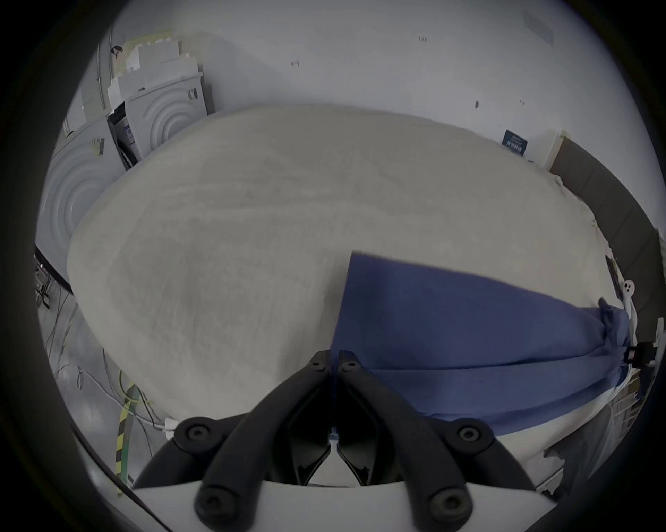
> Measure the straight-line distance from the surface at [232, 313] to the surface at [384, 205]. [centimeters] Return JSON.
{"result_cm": 19.9}
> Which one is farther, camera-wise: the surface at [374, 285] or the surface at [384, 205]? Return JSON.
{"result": "surface at [384, 205]"}
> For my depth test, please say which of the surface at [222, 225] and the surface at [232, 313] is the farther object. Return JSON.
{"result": "surface at [222, 225]"}
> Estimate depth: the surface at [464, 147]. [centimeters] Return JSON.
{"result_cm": 43.3}
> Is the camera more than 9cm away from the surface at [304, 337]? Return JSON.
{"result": true}
